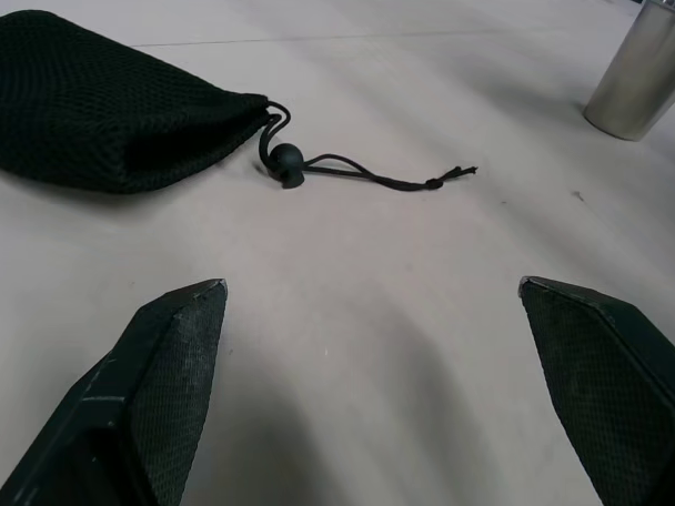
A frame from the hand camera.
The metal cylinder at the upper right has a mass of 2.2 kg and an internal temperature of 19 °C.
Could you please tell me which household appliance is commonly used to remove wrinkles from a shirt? A clothes iron.
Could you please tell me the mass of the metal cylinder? 2.2 kg
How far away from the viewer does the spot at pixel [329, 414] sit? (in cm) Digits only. 12.3
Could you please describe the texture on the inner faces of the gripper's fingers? They have a fine, grid-like texture.
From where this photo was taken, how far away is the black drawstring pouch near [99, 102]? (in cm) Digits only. 17.5
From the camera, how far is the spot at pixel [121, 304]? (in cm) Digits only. 13.1
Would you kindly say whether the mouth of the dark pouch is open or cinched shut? It is open.
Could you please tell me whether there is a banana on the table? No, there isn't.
